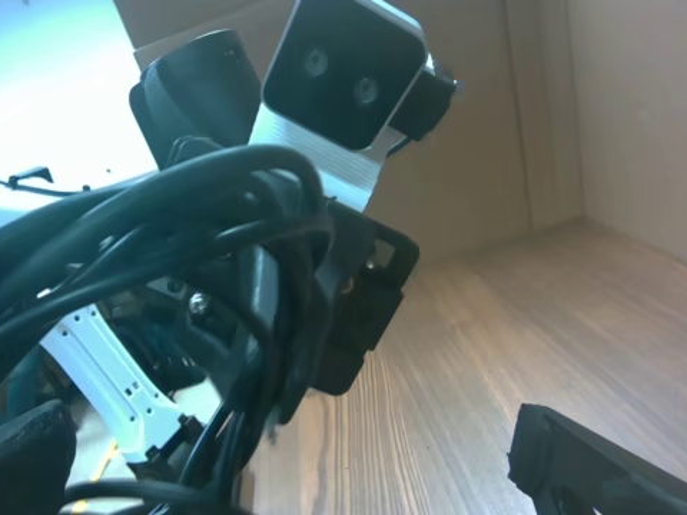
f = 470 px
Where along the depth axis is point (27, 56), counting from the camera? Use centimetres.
Roughly 211.2 centimeters.
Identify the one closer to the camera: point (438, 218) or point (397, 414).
Point (397, 414) is in front.
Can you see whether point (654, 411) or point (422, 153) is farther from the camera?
Point (422, 153), by depth.
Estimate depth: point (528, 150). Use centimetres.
Close to 97.5 centimeters.
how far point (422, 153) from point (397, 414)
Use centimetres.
~53.7 centimeters
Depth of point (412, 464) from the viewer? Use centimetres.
Close to 58.0 centimeters.
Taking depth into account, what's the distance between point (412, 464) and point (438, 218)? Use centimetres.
It comes to 55.8 centimeters.
